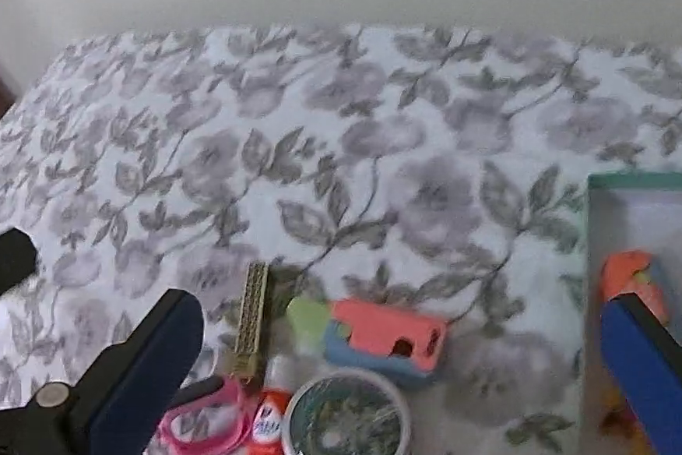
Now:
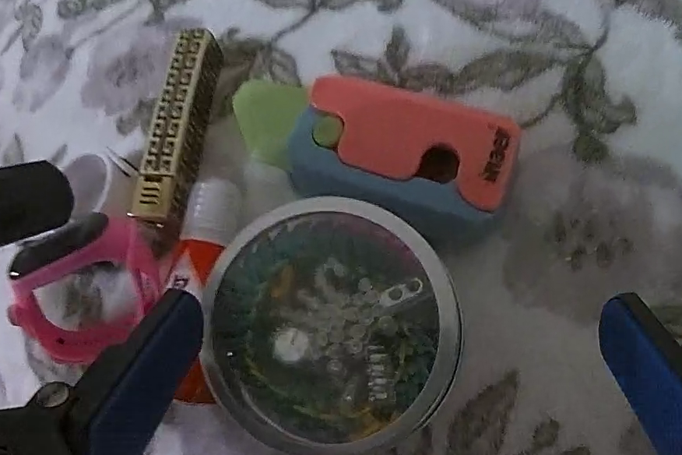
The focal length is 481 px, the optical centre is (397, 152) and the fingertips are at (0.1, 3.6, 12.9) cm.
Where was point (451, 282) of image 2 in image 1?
[409, 408]
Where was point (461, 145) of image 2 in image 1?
[414, 338]
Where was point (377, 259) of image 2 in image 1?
[372, 398]
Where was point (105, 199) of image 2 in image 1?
[216, 367]
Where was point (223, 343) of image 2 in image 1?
[295, 441]
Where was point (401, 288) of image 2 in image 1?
[384, 410]
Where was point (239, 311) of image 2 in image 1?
[302, 425]
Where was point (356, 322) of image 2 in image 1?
[363, 427]
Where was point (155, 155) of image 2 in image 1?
[244, 342]
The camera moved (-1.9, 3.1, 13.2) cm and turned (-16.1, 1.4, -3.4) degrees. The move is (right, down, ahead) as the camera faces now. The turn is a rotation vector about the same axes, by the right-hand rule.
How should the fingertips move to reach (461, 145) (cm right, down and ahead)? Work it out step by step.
In image 1: (414, 338)
Lens distortion: small
Corrected for the turn = (414, 338) rotated by (16.1, -1.4, 3.4) degrees = (395, 195)
Disparity in x = 395 - 461 = -66 px
Pixels from centre = 395 - 397 = -2 px
Depth = (focal length * move right - pixels from centre * move ahead) / disparity = (481 * (-1.9) - (-2) * 13.2) / (-66) = (-913.9 - (-26.4)) / (-66) = -887.5 / (-66) = 13.4 cm
Right of the camera = (x - centre x) * depth / focal length = (461 - 397) * 13.4 / 481 = 1.8 cm
Down from the camera = (y - centre y) * depth / focal length = (145 - 152) * 13.4 / 481 = -0.2 cm
From the fingertips = (right, down, depth) - fingertips = (1.8, -0.2, 13.4) - (0.1, 3.6, 12.9) = (1.7, -3.8, 0.5) cm
Between the fingers? no
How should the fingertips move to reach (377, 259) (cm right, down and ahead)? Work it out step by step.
In image 1: (372, 398)
Lens distortion: too large to triangulate
Depth by eye: about 12.2 cm
Right of the camera = (x - centre x) * depth / focal length = (377 - 397) * 12.2 / 481 = -0.5 cm
Down from the camera = (y - centre y) * depth / focal length = (259 - 152) * 12.2 / 481 = 2.7 cm
From the fingertips = (right, down, depth) - fingertips = (-0.5, 2.7, 12.2) - (0.1, 3.6, 12.9) = (-0.6, -0.9, -0.7) cm
Between the fingers? maybe
